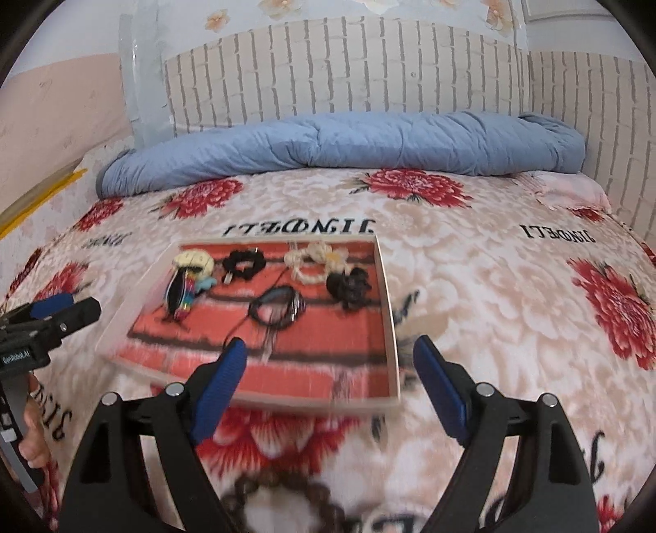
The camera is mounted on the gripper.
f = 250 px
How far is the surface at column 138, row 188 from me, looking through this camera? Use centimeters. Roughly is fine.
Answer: That's 74 cm.
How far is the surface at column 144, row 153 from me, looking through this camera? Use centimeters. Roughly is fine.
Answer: Somewhere near 75 cm.
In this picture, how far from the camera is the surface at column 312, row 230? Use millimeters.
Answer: I'd say 425 mm.
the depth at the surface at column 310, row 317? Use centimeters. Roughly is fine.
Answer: About 28 cm.
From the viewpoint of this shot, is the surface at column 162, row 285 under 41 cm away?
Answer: Yes
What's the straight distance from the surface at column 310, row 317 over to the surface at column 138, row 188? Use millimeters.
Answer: Somewhere around 933 mm.
